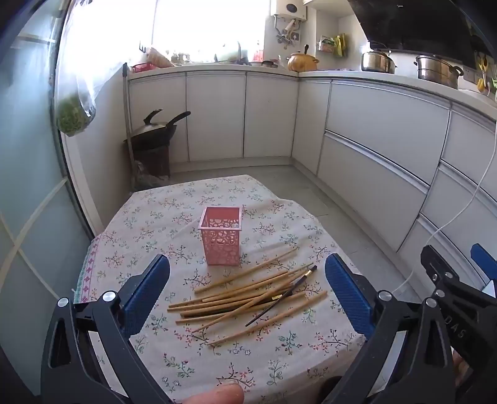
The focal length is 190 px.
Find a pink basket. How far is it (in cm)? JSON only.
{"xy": [221, 247], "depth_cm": 35.1}
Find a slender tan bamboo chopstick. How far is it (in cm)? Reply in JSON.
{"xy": [323, 293], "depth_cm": 31.7}
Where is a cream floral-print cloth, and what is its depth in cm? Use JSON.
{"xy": [282, 362], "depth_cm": 21.1}
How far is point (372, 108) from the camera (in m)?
0.647
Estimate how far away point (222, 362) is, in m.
0.210
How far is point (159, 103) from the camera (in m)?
1.037
